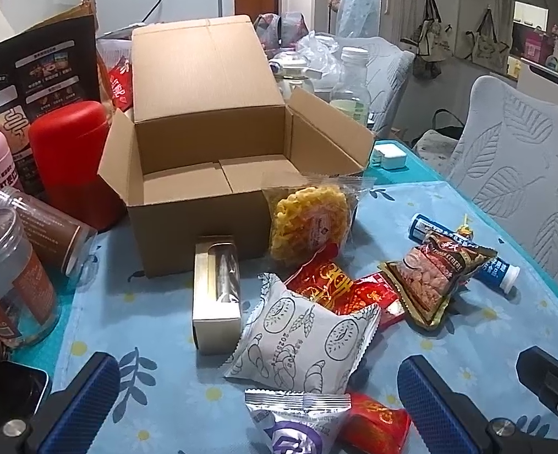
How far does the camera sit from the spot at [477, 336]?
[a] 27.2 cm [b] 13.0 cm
a
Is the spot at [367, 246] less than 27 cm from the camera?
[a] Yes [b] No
b
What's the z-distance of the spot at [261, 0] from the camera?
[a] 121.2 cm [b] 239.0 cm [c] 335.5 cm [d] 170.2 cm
c
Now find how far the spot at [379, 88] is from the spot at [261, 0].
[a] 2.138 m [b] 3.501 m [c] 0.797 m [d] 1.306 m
b
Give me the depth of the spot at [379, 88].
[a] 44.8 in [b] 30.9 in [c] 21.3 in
b
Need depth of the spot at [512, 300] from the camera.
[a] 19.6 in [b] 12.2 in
b
